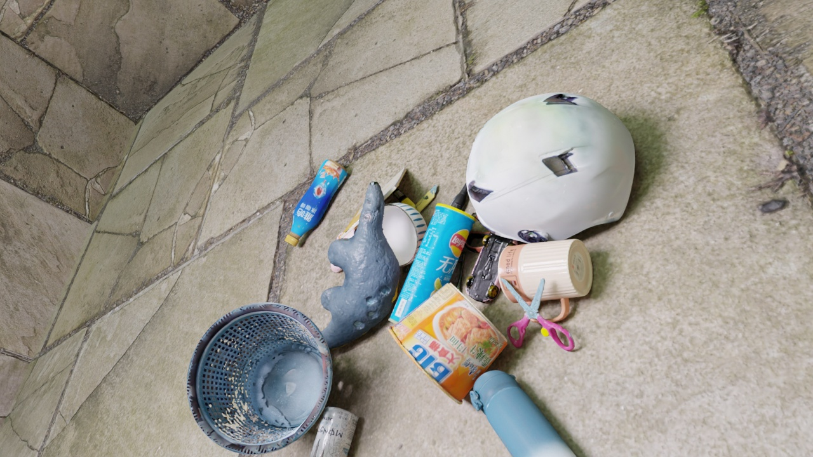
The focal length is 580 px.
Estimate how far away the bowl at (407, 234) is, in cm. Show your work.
Opposite edges: (402, 203), (402, 266)
True size across the view ≈ 11.6 cm
Size in the image = 266 − 203 = 63 px
Depth = focal length × true size ÷ size in the image = 580 × 11.6 ÷ 63 = 106.8 cm
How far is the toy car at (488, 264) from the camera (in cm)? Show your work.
Opposite edges: (498, 236), (478, 301)
True size across the view ≈ 10.8 cm
Size in the image = √((498 − 478)² + (301 − 236)²) = 68 px
Depth = focal length × true size ÷ size in the image = 580 × 10.8 ÷ 68 = 92.1 cm
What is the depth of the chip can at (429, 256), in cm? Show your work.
Opposite edges: (446, 204), (396, 322)
True size across the view ≈ 21.2 cm
Size in the image = √((446 − 396)² + (322 − 204)²) = 128 px
Depth = focal length × true size ÷ size in the image = 580 × 21.2 ÷ 128 = 96.1 cm
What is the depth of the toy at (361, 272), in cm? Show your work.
Opposite edges: (376, 182), (352, 340)
True size across the view ≈ 28.7 cm
Size in the image = √((376 − 352)² + (340 − 182)²) = 160 px
Depth = focal length × true size ÷ size in the image = 580 × 28.7 ÷ 160 = 104.0 cm
